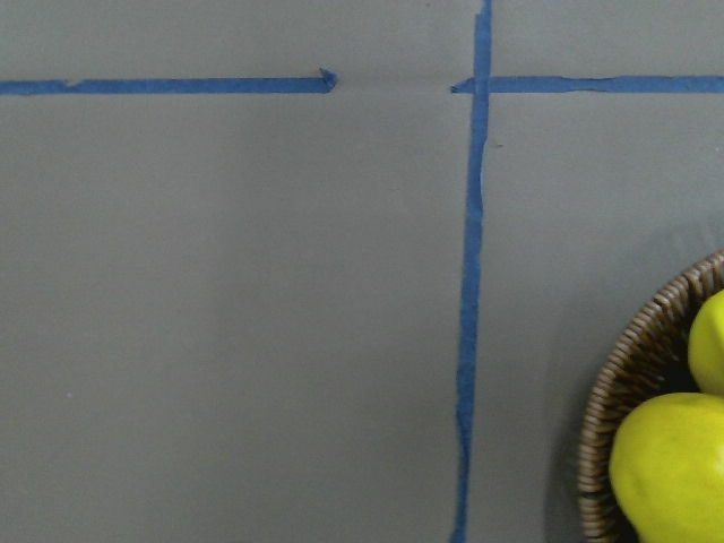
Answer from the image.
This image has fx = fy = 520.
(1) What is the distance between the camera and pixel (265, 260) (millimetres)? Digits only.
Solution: 313
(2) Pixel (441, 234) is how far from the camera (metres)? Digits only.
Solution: 0.302
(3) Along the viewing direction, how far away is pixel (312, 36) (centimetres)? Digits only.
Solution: 32.8
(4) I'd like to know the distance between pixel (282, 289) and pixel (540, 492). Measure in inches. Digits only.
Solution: 7.1
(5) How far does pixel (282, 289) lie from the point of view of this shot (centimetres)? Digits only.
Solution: 30.9
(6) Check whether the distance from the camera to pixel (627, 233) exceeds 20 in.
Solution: No.
